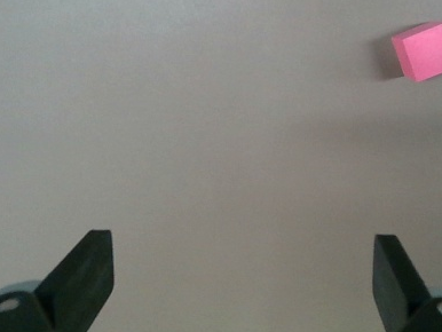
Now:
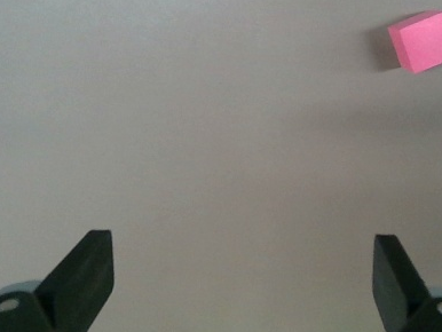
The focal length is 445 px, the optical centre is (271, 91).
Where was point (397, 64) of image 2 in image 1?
[400, 73]
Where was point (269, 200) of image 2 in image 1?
[274, 206]
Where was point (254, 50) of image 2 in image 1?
[261, 58]
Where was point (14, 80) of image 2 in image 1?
[26, 85]
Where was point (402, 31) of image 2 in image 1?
[405, 41]
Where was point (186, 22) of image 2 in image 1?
[194, 30]
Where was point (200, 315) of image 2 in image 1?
[204, 320]
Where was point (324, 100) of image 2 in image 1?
[329, 107]
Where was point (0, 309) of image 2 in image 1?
on the gripper
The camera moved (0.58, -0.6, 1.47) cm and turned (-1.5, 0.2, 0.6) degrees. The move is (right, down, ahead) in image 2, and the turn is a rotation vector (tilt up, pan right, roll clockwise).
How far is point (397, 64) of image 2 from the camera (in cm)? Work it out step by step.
Same point in image 1: (400, 73)
Lens distortion: small
Corrected for the turn = (400, 73) rotated by (1.5, -0.2, -0.6) degrees = (398, 60)
Parallax in y = 60 − 64 = -4 px, too small to triangulate
Depth ≈ 60.8 cm
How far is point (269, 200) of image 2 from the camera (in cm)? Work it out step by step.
Same point in image 1: (274, 206)
Lens distortion: small
Corrected for the turn = (274, 206) rotated by (1.5, -0.2, -0.6) degrees = (274, 194)
Parallax in y = 194 − 200 = -6 px, too small to triangulate
Depth ≈ 65.2 cm
